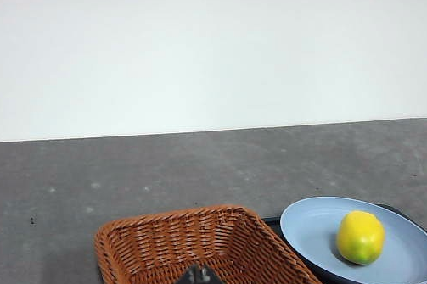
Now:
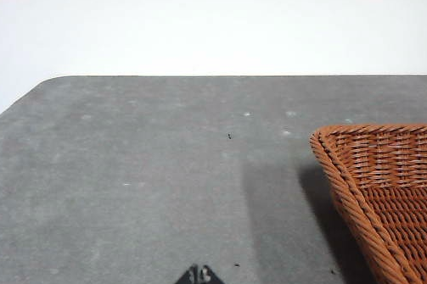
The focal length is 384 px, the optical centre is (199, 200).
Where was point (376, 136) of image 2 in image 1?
[152, 225]
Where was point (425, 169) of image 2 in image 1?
[195, 245]
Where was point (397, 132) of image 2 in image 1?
[169, 219]
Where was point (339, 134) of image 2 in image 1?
[122, 228]
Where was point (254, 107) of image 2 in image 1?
[59, 180]
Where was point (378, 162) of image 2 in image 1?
[157, 245]
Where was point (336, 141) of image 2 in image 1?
[119, 234]
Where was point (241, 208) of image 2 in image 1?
out of view
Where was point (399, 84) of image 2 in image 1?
[191, 143]
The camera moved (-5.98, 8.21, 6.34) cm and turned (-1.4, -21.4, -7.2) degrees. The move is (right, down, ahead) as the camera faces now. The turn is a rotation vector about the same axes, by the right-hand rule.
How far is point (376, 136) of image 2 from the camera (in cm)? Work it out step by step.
In image 1: (152, 225)
Lens distortion: small
Corrected for the turn = (152, 225) rotated by (1.4, 21.4, 7.2) degrees = (295, 219)
Shift in y = 219 - 136 = 83 px
Pixels from centre = 219 - 200 = 19 px
Depth = (focal length * move down - pixels from centre * move ahead) / shift = (384 * 8.21 - 19 * 6.34) / 83 = (3152.64 - 120.46) / 83 = 3032.18 / 83 = 36.5 cm
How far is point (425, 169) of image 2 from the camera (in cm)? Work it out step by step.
In image 1: (195, 245)
Lens distortion: small
Corrected for the turn = (195, 245) rotated by (1.4, 21.4, 7.2) degrees = (339, 247)
Shift in x = 339 - 425 = -86 px
Pixels from centre = 339 - 199 = 140 px
Depth = (focal length * move right - pixels from centre * move ahead) / shift = (384 * (-5.98) - 140 * 6.34) / (-86) = (-2296.32 - 887.6) / (-86) = -3183.92 / (-86) = 37.0 cm
